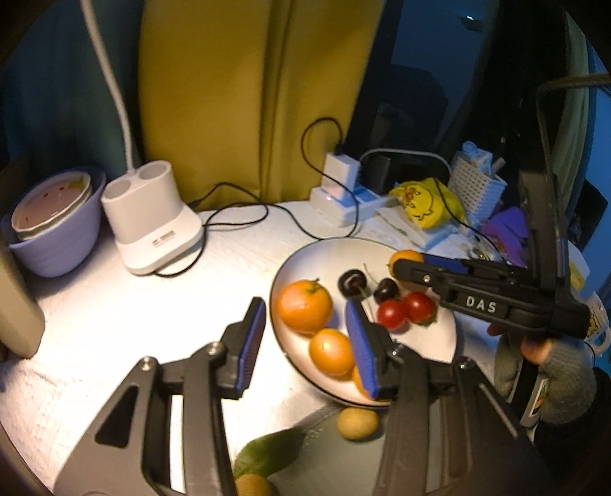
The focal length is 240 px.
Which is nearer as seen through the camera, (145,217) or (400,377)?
(400,377)

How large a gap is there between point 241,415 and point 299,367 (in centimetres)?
5.7

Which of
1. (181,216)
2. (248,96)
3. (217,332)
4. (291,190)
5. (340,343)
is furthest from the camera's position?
(291,190)

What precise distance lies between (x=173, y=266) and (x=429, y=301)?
0.26 m

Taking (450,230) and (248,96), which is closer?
(248,96)

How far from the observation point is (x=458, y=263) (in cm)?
18.8

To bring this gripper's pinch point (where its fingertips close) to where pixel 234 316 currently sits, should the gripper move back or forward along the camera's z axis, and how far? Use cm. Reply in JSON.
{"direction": "forward", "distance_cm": 6.1}

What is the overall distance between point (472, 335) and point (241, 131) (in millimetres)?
357

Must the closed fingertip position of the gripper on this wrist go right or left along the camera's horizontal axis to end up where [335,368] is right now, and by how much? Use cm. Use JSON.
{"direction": "right", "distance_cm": 2.2}

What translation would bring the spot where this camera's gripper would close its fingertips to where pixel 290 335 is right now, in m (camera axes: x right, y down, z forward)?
(-0.010, 0.034, 0.042)

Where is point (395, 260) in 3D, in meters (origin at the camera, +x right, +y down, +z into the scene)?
(0.087, 0.012, 0.209)

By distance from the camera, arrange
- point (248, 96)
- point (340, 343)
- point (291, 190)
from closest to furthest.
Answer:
point (340, 343) → point (248, 96) → point (291, 190)

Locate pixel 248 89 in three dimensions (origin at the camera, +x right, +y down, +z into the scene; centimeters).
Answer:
(-5.7, -16.2, 19.6)

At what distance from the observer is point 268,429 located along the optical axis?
4.88 inches

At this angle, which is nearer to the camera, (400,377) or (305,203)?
(400,377)

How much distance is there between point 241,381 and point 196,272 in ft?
0.58

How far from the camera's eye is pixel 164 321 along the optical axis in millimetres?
169

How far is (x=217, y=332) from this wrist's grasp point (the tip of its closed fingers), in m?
0.09

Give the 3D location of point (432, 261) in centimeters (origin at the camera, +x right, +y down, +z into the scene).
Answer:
(12.8, 1.5, 20.8)

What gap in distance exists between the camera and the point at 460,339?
0.20m

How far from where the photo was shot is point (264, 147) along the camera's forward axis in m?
0.28

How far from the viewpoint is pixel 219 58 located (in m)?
0.16

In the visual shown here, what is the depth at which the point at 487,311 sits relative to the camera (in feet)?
0.34

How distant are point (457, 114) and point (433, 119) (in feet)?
0.42

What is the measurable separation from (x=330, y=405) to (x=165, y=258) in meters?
0.20

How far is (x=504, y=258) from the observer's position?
0.29 metres

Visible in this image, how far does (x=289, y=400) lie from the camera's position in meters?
0.14
